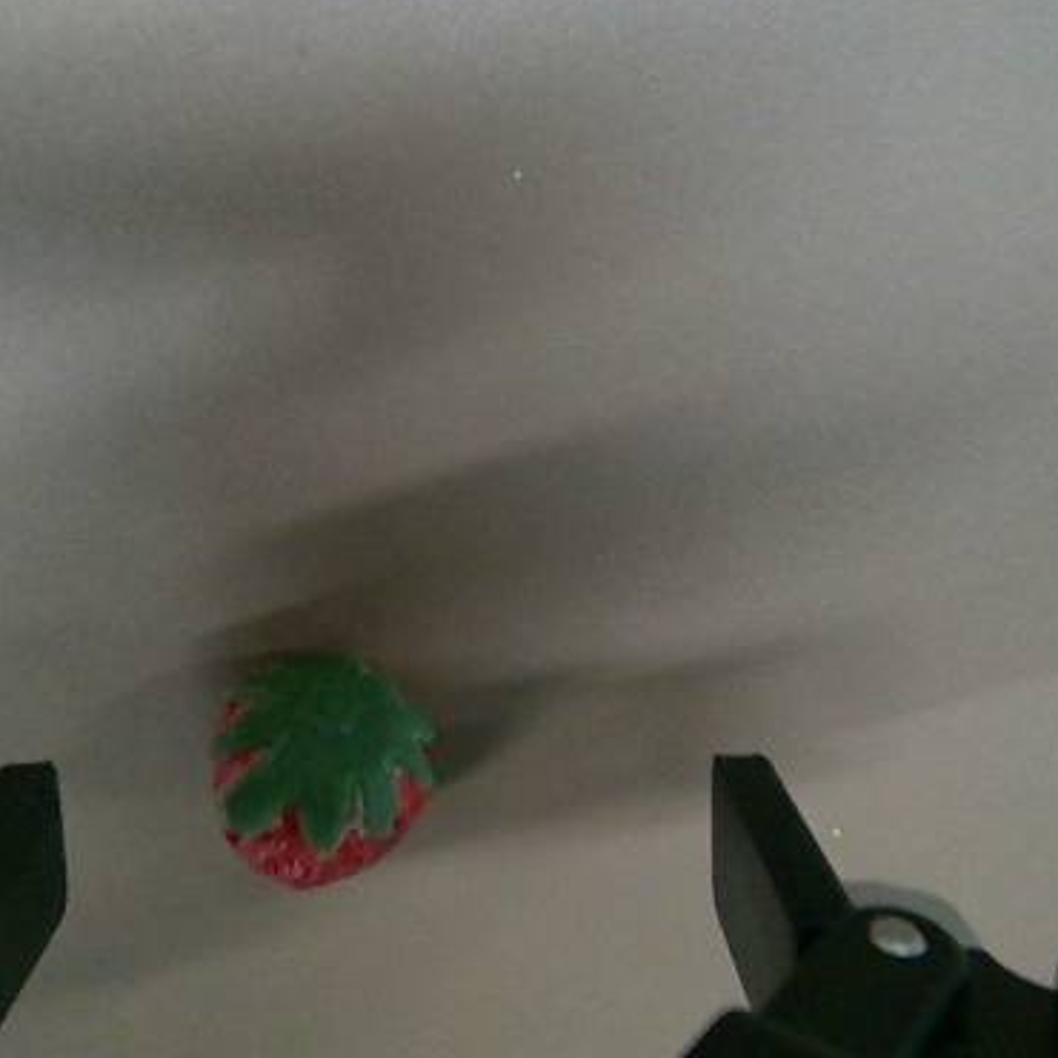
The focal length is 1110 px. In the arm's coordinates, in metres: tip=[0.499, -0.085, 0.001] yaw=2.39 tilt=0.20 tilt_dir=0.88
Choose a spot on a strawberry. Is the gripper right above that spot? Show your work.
Strawberry: at (324, 779)
Going straight down, the gripper lands at: (388, 779)
Gap right in the image: about -0.007 m
Gap up in the image: about 0.009 m
Image right, in the arm's axes = (cos(yaw), sin(yaw)) = (cos(2.39), sin(2.39)) = (-0.731, 0.683)
Image up, in the arm's axes = (-sin(yaw), cos(yaw)) = (-0.683, -0.731)
Move = gap right * image right + gap up * image up = -0.007 * (-0.731, 0.683) + 0.009 * (-0.683, -0.731) = (-0.001, -0.011) m
New position = tip + move = (0.499, -0.085) + (-0.001, -0.011) = (0.498, -0.096) m
Length of the move = sqrt((-0.001)^2 + (-0.011)^2) = 0.011 m
Lined up (within 0.02 m)? 0.011 < 0.02, so yes
